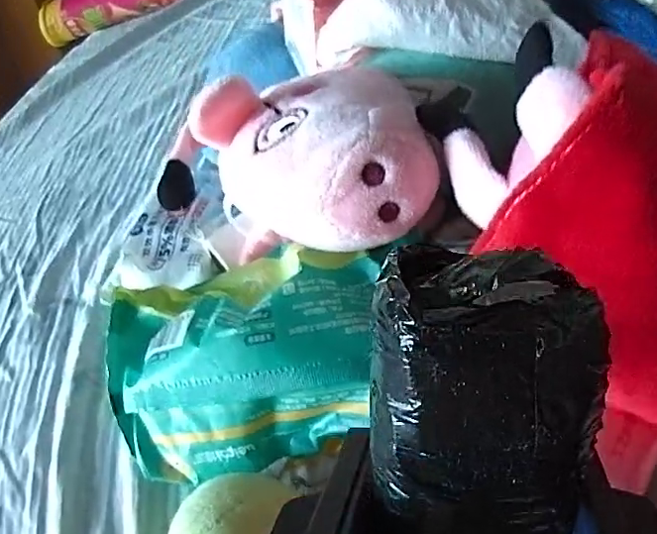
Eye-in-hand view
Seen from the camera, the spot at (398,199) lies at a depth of 0.19 m.
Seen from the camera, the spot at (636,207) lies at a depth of 0.12 m.
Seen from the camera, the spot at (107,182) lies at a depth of 0.45 m.
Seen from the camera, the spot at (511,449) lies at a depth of 0.08 m.
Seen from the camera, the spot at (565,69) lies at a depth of 0.15 m.
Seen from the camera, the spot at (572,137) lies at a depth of 0.12 m.
